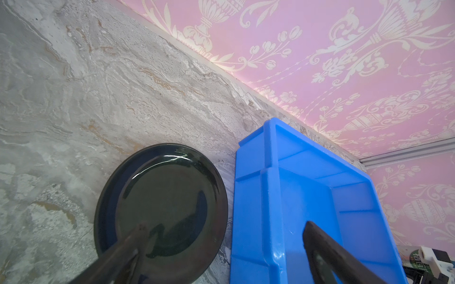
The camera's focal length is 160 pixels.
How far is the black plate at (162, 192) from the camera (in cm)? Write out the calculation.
Real size ≈ 14.8 cm
Edge pixels: (95, 213), (227, 213)
Size in the image = 227 − 95 = 132 px
Depth = focal length × real size ÷ size in the image = 160 × 14.8 ÷ 132 = 17.9 cm
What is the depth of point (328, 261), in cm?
7.2
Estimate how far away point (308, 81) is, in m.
0.404
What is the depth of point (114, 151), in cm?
19.0
